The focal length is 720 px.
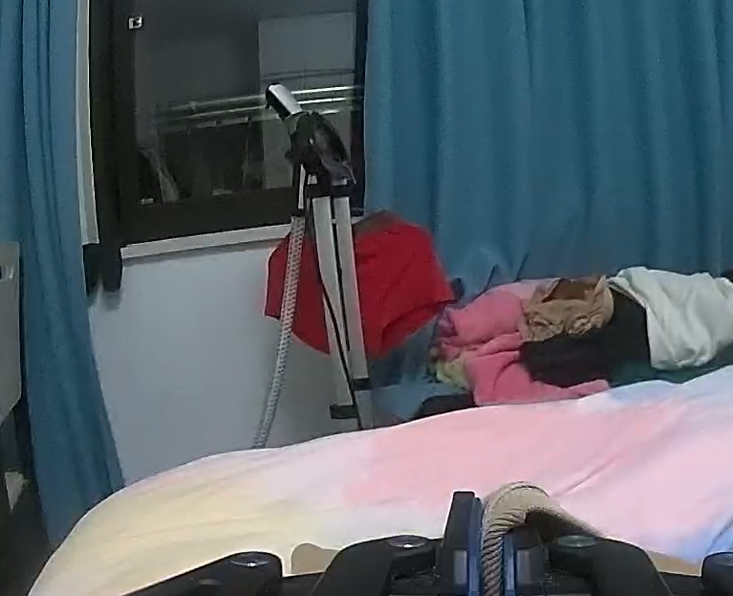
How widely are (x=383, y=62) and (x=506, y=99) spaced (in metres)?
0.333

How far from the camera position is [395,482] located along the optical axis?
25.20 inches

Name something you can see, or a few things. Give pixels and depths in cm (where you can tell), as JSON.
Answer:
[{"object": "red cloth", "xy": [389, 283], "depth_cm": 148.8}, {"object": "dark window", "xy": [226, 6]}, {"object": "tripod", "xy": [327, 264], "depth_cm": 127.9}, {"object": "tan garment", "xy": [532, 503]}]

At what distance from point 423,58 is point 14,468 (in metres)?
1.416

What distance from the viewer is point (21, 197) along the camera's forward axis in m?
1.674

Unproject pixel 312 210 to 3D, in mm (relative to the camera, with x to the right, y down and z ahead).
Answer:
(-98, -156, 1287)

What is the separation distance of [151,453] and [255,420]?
0.309m

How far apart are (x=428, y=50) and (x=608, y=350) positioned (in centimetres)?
88.6

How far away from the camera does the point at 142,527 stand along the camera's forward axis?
23.45 inches

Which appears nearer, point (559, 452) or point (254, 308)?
point (559, 452)

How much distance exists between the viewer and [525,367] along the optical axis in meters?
1.491

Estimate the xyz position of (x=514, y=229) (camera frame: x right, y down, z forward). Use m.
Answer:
(0.378, -0.179, 1.815)

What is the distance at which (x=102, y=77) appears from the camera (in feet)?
6.122

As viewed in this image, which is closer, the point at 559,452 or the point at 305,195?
the point at 559,452

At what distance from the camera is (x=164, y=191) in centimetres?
194.5

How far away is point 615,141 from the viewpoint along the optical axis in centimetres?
182.7

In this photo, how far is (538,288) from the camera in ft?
5.525

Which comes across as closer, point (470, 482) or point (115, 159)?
point (470, 482)
